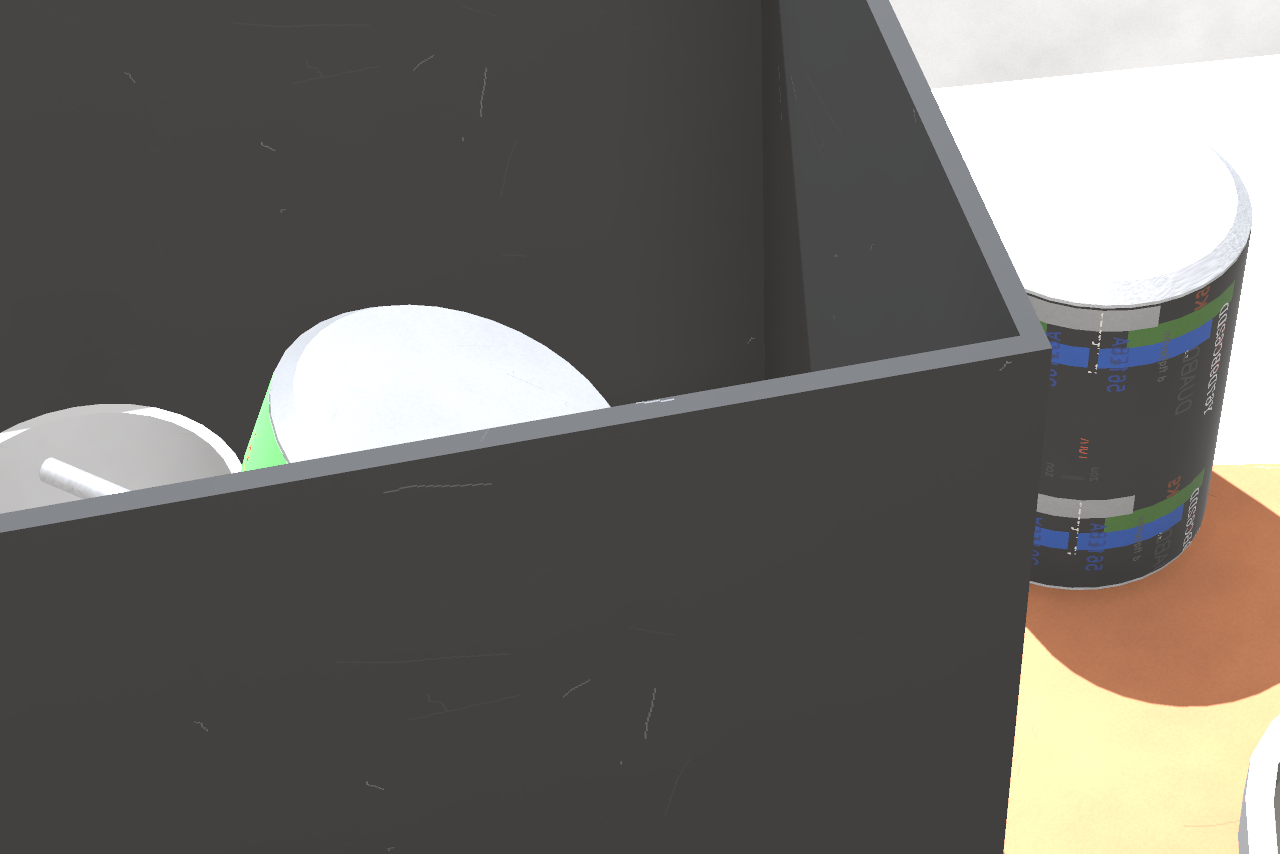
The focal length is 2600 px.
How far off is pixel 437,513 from the can @ 1121,327?
=> Around 23.8 cm
distance camera the can @ 1121,327
=> Around 62.2 cm
Depth estimate for pixel 787,309, please.
=> Around 66.1 cm
